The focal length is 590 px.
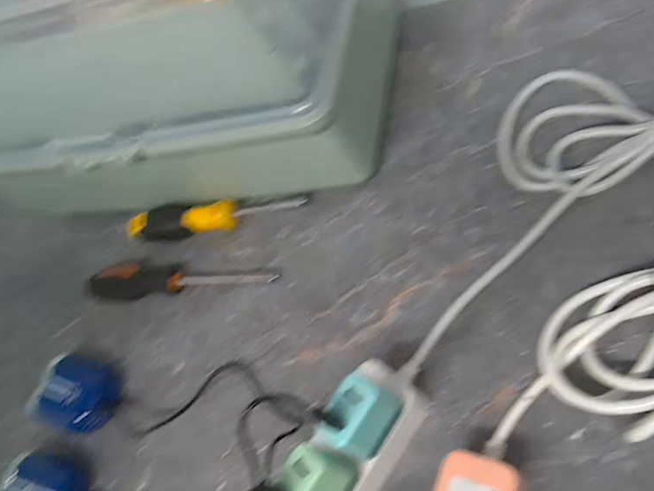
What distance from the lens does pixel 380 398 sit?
0.36 m

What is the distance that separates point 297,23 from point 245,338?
0.24 metres

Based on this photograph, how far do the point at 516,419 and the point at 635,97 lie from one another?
0.849 feet

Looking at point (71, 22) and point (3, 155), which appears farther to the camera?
point (3, 155)

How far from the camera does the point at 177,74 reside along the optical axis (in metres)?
0.46

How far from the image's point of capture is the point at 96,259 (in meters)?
0.66

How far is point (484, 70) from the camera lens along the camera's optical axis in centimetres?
52.2

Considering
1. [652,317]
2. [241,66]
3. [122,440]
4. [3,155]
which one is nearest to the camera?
[652,317]

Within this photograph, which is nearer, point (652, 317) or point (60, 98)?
point (652, 317)

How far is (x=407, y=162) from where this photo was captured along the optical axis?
51.9 cm

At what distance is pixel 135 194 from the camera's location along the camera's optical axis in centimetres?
61.9

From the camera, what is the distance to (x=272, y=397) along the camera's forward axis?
0.48 meters

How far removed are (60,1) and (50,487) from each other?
341mm

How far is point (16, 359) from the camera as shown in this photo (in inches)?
25.66

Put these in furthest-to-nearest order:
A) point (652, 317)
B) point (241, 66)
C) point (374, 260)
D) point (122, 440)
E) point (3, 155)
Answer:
point (3, 155), point (122, 440), point (374, 260), point (241, 66), point (652, 317)

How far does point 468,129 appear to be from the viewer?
19.70 inches

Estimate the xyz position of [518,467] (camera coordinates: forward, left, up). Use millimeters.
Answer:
(364, -127, -136)

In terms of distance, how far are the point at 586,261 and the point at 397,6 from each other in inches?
12.90

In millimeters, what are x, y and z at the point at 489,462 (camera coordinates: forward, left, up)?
(347, -102, -125)

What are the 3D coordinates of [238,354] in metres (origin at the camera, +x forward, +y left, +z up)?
(0.518, 0.068, -0.086)

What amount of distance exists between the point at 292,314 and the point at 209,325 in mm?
83

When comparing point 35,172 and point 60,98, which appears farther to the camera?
point 35,172

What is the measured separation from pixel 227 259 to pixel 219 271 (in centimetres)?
1.3
